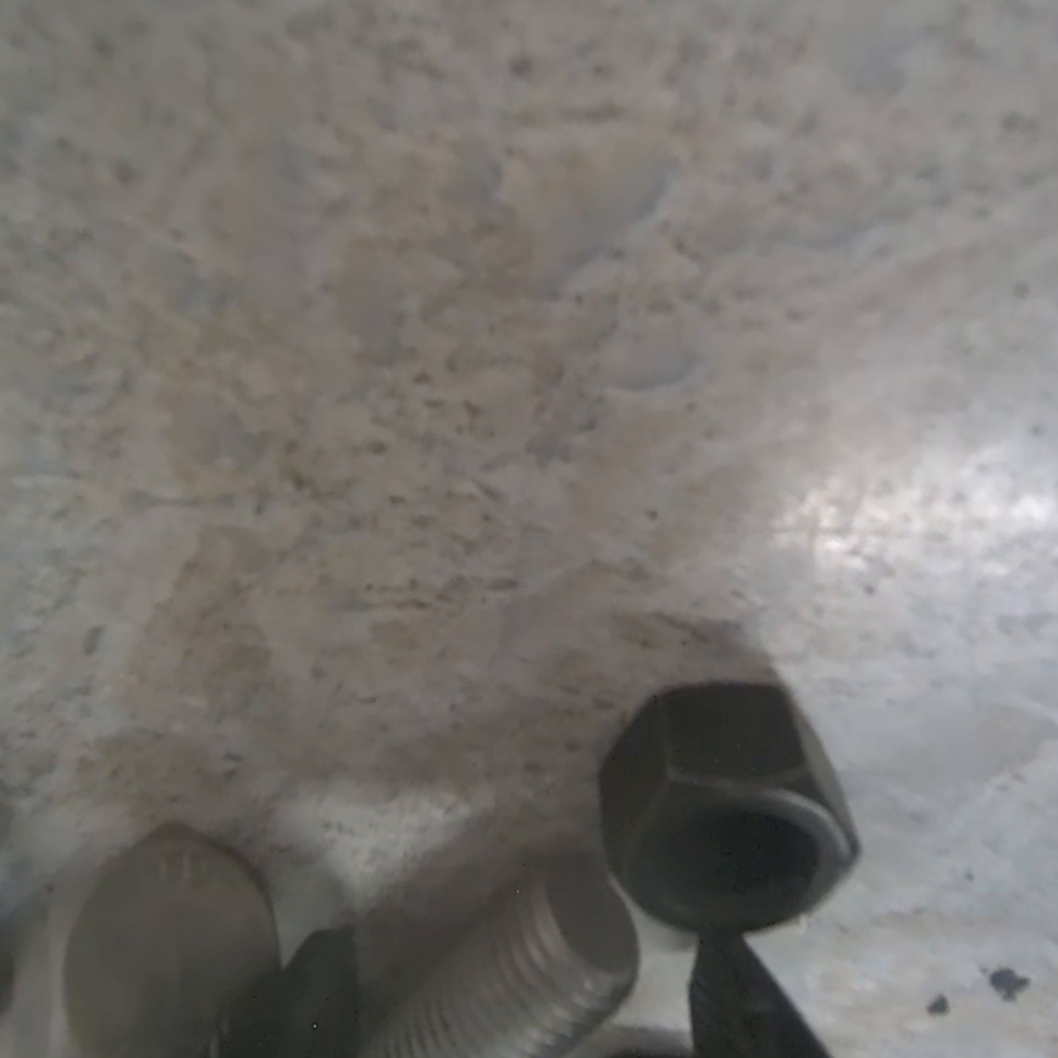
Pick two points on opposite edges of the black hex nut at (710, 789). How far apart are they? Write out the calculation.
Real size ~ 2.3 cm
Edges: (672, 687), (762, 929)
Size in the image = sqrt((762 - 672)**2 + (929 - 687)**2) = 258 px
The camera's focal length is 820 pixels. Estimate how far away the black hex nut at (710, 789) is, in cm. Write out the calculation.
Depth = focal length * real size / size in the image = 820 * 2.3 / 258 = 7.3 cm
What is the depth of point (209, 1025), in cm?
8.1
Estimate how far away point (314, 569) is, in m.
0.073
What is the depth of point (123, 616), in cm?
7.6
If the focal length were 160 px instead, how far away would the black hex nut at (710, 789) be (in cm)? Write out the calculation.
Depth = focal length * real size / size in the image = 160 * 2.3 / 258 = 1.4 cm
